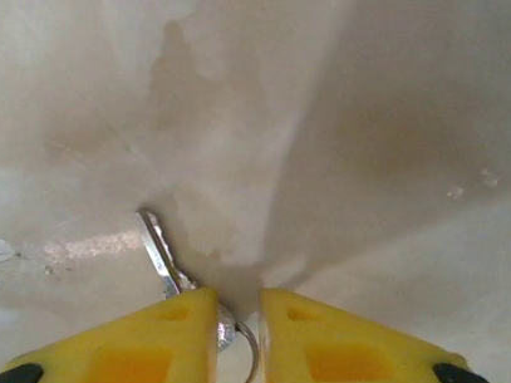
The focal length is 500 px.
Question: What is the depth gap between the gripper fingertips and the key at (158, 253), along the approach direction only?
Answer: roughly 0.007 m

Question: How much do I need to move up or down, in my own frame, to center the gripper on the key at (158, 253)?
Answer: up 0.008 m

Question: How far to the left or right of where the gripper is pointing is the key at (158, 253)?
Answer: left 0.016 m

